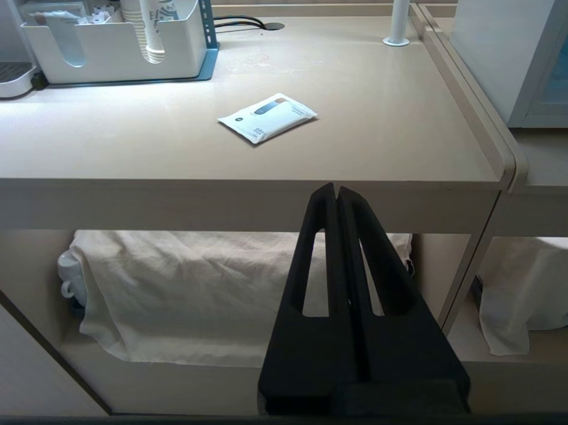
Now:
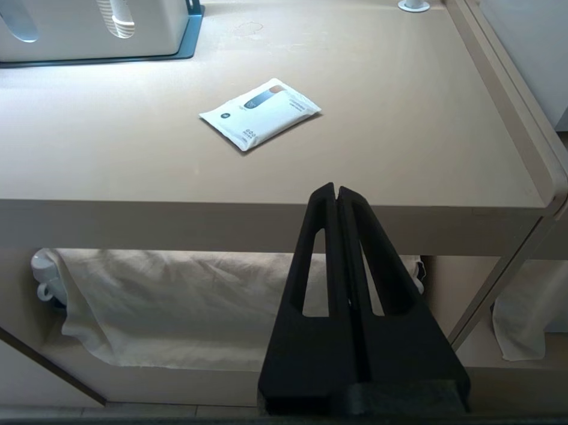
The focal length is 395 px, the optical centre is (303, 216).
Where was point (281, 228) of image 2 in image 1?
[286, 206]
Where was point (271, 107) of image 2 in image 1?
[276, 113]
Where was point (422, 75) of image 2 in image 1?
[402, 91]
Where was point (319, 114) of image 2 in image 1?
[316, 119]
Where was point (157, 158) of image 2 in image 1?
[184, 149]
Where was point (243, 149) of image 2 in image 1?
[254, 142]
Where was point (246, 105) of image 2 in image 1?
[256, 112]
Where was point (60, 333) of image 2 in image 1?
[77, 331]
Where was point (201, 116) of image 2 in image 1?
[219, 120]
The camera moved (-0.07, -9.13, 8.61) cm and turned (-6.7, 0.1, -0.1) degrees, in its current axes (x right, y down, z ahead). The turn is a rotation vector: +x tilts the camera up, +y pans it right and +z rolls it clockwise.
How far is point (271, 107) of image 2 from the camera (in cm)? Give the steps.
Match in image 1: (276, 113)
Lens distortion: small
Corrected for the turn = (276, 113) rotated by (6.7, -0.1, 0.1) degrees = (274, 62)
Shift in y = 62 - 107 = -45 px
Pixels from centre = 62 - 216 = -154 px
Depth = (focal length * move down - pixels from centre * move ahead) / shift = (395 * (-9.13) - (-154) * 8.61) / (-45) = (-3606.35 - (-1325.94)) / (-45) = -2280.41 / (-45) = 50.7 cm
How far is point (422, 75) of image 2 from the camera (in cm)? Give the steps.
Match in image 1: (402, 91)
Lens distortion: small
Corrected for the turn = (402, 91) rotated by (6.7, -0.1, 0.1) degrees = (406, 38)
Shift in y = 38 - 75 = -37 px
Pixels from centre = 38 - 216 = -178 px
Depth = (focal length * move down - pixels from centre * move ahead) / shift = (395 * (-9.13) - (-178) * 8.61) / (-37) = (-3606.35 - (-1532.58)) / (-37) = -2073.77 / (-37) = 56.0 cm
